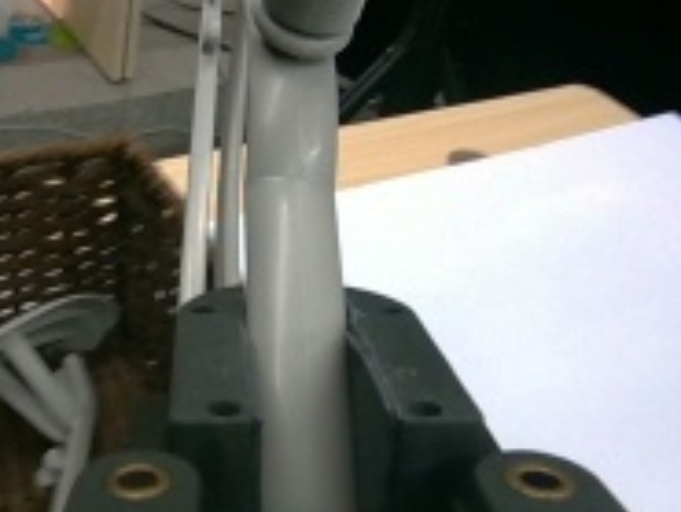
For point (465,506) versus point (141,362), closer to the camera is point (465,506).
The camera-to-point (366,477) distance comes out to 8.7 centimetres.
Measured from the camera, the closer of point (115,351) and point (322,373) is point (322,373).
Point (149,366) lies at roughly 38.3 centimetres from the camera.
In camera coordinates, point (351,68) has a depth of 177.8 centimetres.
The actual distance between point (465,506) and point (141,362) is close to 33.6 centimetres.
